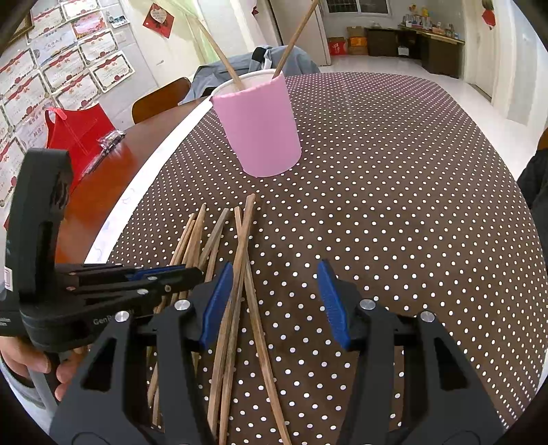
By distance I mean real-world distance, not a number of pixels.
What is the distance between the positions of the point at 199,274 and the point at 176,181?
18.4 centimetres

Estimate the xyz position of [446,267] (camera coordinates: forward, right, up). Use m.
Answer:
(0.126, 0.142, -0.046)

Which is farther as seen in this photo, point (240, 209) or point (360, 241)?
point (240, 209)

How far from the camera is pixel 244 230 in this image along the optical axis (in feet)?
0.635

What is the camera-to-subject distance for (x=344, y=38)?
9.226ft

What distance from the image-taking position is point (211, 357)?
0.133 meters

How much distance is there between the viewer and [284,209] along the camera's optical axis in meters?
0.209

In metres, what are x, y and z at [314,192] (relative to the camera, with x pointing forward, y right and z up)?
(0.213, 0.042, 0.019)

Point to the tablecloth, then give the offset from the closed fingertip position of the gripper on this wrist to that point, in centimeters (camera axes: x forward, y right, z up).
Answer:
(393, 205), offset (4.9, 11.3, 4.2)

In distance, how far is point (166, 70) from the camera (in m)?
1.233

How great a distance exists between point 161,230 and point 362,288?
0.752ft

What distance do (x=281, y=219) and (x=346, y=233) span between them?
0.208 ft

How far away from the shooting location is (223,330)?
0.459 ft

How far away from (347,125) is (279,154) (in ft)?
0.422

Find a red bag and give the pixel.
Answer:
(79,126)

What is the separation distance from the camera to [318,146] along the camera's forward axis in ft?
0.849

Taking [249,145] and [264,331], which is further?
[249,145]

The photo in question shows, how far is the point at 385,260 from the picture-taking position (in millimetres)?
150

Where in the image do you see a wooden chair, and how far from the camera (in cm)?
(160, 99), 77.8 cm

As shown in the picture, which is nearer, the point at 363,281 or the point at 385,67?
the point at 363,281
